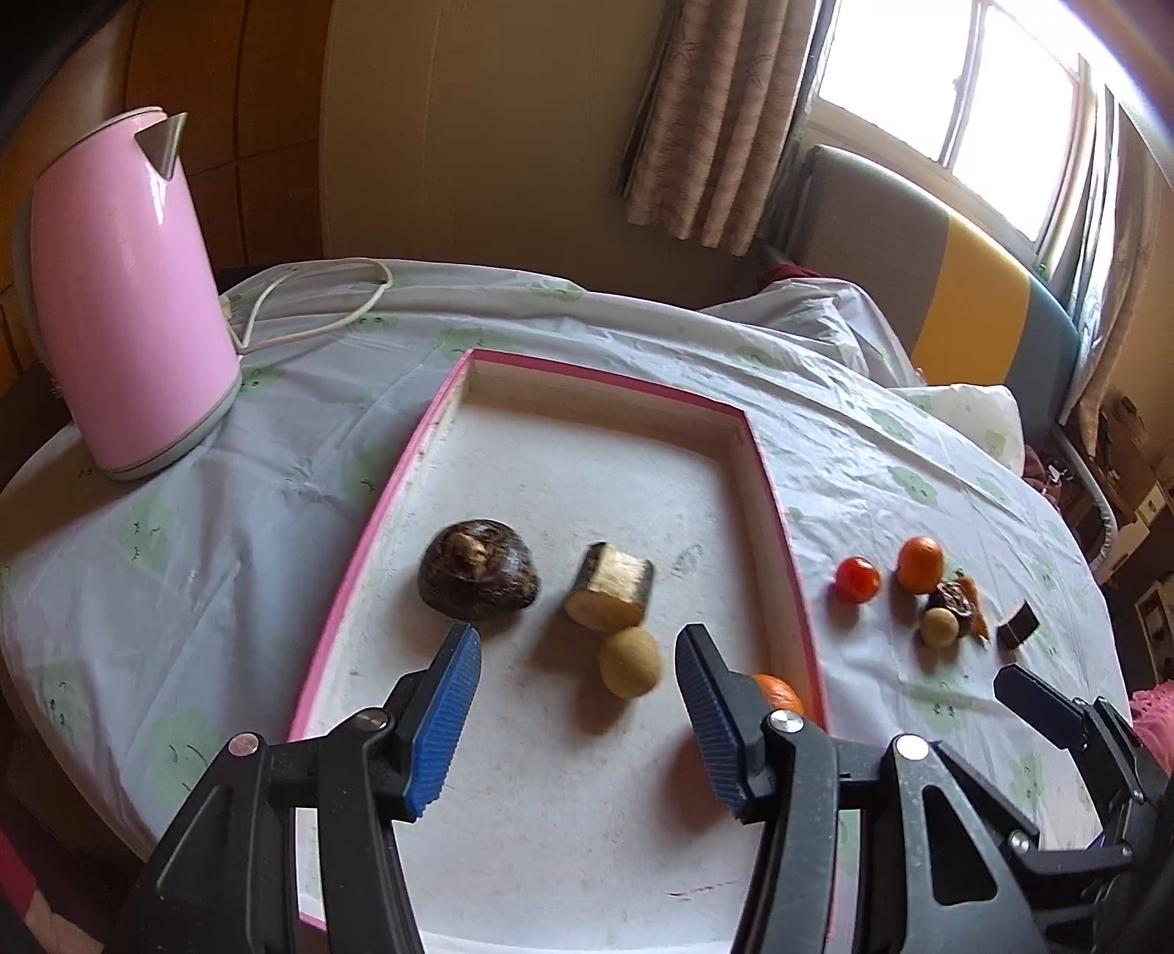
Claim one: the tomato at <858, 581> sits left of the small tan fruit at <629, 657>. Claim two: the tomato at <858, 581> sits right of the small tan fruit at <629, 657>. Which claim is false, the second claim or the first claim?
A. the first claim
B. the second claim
A
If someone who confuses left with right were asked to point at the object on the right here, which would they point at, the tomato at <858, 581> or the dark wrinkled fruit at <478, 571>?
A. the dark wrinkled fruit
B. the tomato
A
